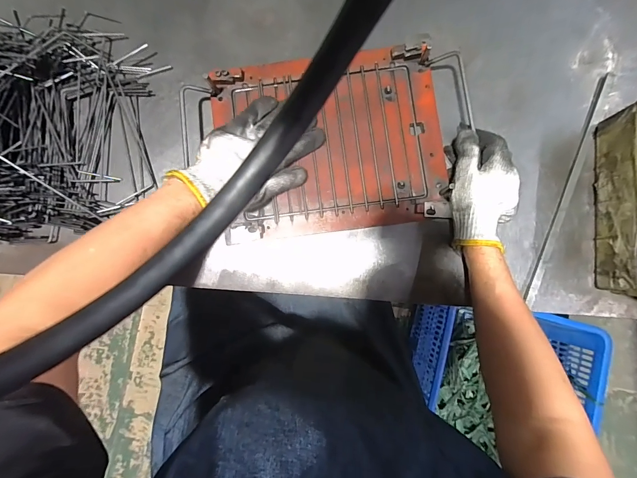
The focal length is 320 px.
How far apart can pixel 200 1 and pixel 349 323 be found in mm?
556

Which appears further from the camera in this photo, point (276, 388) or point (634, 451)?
point (634, 451)

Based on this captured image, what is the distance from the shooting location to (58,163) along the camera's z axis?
432 millimetres

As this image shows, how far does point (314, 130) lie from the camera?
1.396 ft

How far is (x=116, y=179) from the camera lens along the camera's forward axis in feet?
1.469

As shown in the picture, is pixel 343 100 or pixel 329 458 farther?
pixel 343 100

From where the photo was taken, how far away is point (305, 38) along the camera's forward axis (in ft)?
1.503

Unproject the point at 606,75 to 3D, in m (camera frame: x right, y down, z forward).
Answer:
(0.392, -0.222, 0.433)

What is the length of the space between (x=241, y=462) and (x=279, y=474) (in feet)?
0.087

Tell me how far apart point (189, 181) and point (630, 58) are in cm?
62.4

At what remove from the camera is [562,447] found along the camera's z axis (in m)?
0.267

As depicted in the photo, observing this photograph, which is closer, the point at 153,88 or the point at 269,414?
the point at 269,414

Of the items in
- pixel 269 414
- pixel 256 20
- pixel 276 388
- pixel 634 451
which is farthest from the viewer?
pixel 634 451

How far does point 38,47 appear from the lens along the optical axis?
0.421m

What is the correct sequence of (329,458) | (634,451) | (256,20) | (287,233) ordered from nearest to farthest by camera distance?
(329,458)
(287,233)
(256,20)
(634,451)

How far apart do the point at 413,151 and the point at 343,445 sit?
34.9 centimetres

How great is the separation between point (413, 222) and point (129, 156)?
40.7 centimetres

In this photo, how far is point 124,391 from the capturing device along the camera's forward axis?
1.109m

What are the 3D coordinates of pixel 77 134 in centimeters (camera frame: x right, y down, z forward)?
(-33.7, -14.6, 44.6)

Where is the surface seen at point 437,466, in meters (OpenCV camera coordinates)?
(0.090, 0.172, 0.241)

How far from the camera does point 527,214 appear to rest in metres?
0.425

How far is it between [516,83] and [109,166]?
57.5 cm

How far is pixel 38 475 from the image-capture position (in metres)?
0.168
